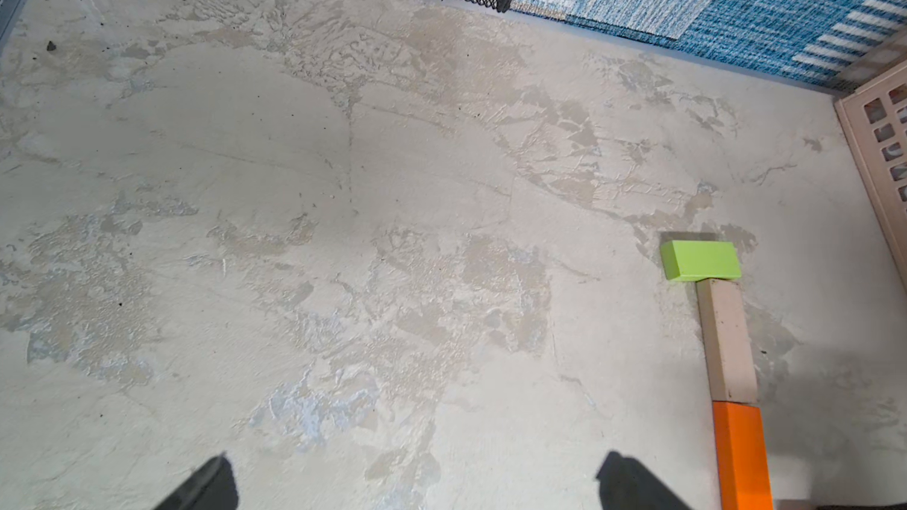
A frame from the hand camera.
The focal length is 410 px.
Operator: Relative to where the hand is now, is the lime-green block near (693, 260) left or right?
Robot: right
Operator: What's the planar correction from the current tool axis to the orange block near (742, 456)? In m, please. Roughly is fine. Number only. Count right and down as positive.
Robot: [+0.22, +0.17]
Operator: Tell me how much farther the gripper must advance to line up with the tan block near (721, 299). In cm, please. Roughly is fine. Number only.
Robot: 21
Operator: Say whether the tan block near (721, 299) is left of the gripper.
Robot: no
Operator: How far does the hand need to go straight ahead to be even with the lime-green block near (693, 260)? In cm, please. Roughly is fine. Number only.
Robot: 23
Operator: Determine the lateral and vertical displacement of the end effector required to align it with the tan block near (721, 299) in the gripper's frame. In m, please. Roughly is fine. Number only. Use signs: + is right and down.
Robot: [+0.23, +0.09]
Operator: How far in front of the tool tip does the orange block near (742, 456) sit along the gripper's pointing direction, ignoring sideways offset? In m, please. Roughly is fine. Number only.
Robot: 0.14
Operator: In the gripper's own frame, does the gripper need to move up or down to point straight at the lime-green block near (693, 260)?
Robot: down
